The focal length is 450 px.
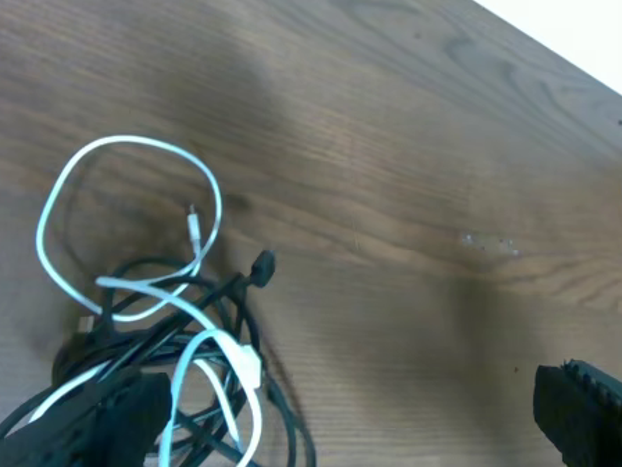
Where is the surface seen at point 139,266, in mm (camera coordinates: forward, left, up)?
(292, 106, -20)

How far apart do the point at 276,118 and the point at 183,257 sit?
0.439 ft

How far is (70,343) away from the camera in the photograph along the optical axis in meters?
0.266

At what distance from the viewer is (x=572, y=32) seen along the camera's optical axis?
1.857 ft

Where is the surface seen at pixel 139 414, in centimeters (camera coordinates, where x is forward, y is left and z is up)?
(9.2, 3.4, -3.6)

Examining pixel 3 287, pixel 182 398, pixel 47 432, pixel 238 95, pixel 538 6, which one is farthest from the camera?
pixel 538 6

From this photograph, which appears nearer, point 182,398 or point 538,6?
point 182,398

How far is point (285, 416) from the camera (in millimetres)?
308

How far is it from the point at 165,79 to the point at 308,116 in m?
0.113

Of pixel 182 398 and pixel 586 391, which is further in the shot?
pixel 182 398

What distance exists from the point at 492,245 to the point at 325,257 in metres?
0.198

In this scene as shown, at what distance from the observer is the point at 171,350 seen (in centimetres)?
27.6

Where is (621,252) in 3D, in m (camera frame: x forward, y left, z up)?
(0.565, -0.417, -0.025)

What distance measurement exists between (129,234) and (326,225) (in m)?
0.143

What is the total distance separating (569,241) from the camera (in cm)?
51.3

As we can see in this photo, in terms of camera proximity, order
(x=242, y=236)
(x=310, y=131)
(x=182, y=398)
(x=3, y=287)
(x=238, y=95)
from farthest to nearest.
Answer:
(x=310, y=131) → (x=238, y=95) → (x=242, y=236) → (x=182, y=398) → (x=3, y=287)

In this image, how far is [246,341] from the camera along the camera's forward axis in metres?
0.311

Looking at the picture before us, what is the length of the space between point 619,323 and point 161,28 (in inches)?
23.21

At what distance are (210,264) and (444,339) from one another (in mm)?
215

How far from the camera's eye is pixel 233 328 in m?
0.308

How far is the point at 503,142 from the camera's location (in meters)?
0.496

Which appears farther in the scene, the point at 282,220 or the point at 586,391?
the point at 282,220

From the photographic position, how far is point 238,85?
353mm
